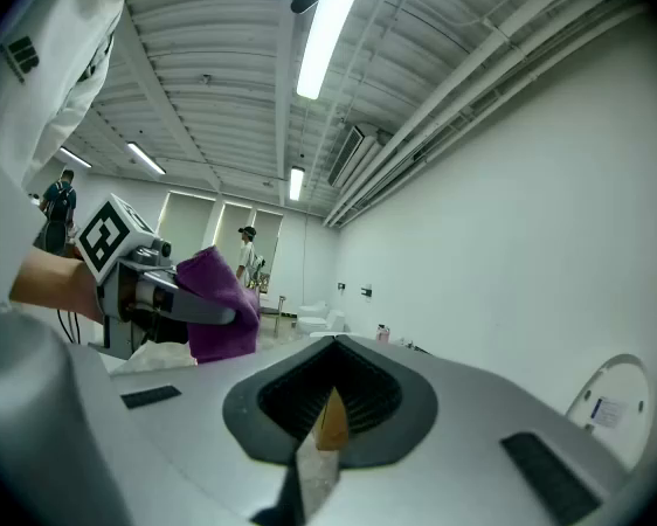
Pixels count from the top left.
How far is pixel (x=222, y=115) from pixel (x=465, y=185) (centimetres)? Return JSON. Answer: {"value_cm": 289.1}
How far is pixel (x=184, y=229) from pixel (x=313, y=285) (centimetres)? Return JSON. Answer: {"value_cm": 379.4}
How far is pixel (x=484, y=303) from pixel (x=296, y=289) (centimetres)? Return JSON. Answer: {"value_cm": 397.5}
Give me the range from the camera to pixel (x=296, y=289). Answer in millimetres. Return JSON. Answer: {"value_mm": 4411}
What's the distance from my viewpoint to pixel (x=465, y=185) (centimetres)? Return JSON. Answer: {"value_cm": 112.9}
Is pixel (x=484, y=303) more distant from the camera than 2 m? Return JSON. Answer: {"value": false}
